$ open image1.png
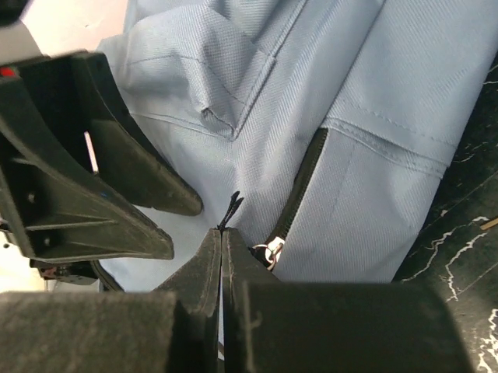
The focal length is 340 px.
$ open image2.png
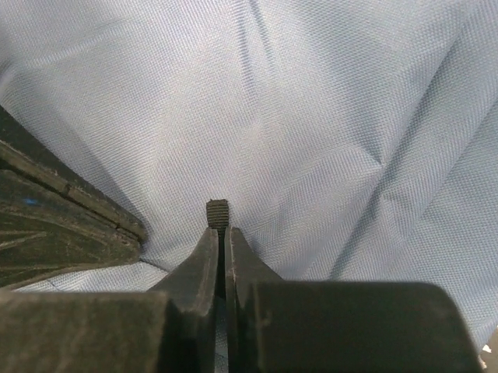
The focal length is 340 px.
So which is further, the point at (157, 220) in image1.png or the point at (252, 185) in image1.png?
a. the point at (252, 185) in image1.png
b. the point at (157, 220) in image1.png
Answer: b.
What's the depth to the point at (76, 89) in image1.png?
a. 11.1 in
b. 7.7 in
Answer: b.
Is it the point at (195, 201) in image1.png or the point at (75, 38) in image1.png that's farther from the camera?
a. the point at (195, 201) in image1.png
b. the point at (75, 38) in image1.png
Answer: b.
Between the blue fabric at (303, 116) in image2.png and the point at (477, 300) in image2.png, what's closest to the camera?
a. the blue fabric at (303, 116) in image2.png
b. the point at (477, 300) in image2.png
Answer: a.
